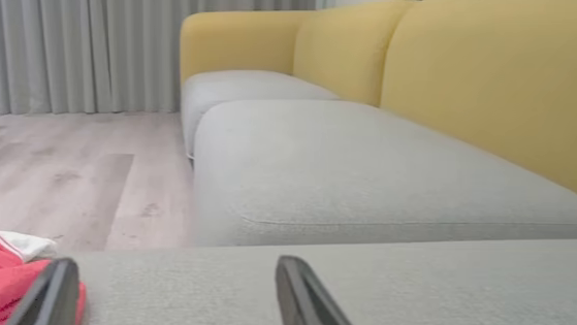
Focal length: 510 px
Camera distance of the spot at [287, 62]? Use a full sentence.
The spot at [287, 62] appears at a camera distance of 295.5 centimeters.

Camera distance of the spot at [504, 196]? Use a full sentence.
The spot at [504, 196] appears at a camera distance of 76.9 centimeters.

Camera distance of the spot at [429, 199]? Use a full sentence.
The spot at [429, 199] appears at a camera distance of 74.4 centimeters.

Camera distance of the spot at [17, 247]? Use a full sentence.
The spot at [17, 247] appears at a camera distance of 39.0 centimeters.

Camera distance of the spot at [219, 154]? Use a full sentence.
The spot at [219, 154] appears at a camera distance of 102.8 centimeters.

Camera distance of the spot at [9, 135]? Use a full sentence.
The spot at [9, 135] appears at a camera distance of 269.1 centimeters.

